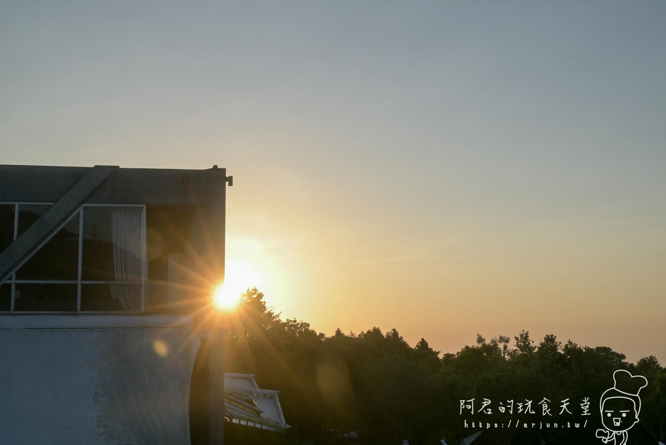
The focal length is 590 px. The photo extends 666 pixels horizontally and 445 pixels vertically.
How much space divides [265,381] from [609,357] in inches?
1715

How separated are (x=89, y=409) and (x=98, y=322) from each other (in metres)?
2.43

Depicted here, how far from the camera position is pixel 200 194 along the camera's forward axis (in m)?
17.3

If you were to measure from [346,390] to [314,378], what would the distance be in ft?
13.5

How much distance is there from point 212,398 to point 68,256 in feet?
18.1

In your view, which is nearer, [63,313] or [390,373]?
[63,313]

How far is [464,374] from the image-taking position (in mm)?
74438

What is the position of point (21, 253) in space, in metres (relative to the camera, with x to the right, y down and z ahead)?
(-8.24, 0.81, 15.70)

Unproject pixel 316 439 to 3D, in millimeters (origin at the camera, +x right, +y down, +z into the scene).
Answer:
(-1626, 21779, 59562)

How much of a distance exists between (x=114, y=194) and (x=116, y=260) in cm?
186

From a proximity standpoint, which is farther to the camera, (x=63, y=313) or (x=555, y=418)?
(x=555, y=418)

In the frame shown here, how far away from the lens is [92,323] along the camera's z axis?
15367mm

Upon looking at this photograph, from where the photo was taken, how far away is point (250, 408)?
26.2 m

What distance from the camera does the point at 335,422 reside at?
62.5 metres

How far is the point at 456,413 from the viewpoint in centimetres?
5697

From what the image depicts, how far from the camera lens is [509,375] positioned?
53.5 meters

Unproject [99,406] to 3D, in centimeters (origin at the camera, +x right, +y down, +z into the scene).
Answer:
(-543, 428, 1383)

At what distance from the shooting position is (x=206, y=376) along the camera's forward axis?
54.0 feet

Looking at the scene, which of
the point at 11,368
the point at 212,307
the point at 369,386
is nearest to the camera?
the point at 11,368

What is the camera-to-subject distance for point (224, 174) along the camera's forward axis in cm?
1753

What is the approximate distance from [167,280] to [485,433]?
141ft

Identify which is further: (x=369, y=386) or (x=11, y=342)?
(x=369, y=386)

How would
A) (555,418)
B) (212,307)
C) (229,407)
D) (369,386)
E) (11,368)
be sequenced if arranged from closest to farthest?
(11,368) → (212,307) → (229,407) → (555,418) → (369,386)
